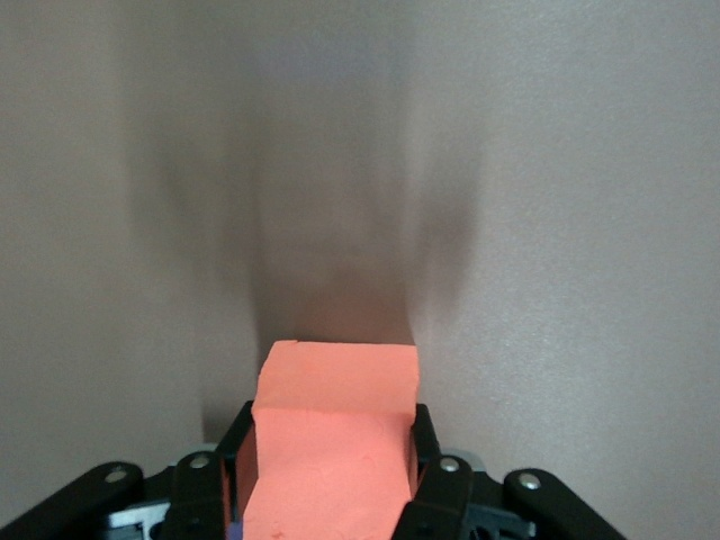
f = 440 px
From where the picture was taken, the orange block near (338, 394) is about 15.0 centimetres away.
Taking depth into account, the orange block near (338, 394) and the point at (442, 114) are 10.9 centimetres apart.
The point at (687, 214) and the point at (429, 135) sit about 10.0 centimetres from each other.
From the lens, the point at (687, 214) is about 16.0 centimetres away.
The distance separating the point at (186, 504) and the point at (39, 196) is roughly 17.2 centimetres.
The point at (429, 135) has a depth from the camera of 16.6 centimetres.
Comparing how far the point at (296, 365) and the point at (39, 196) are from the camera, the farther is the point at (39, 196).
Between the point at (640, 45) and the point at (186, 504), the nearer to the camera turns out to be the point at (186, 504).
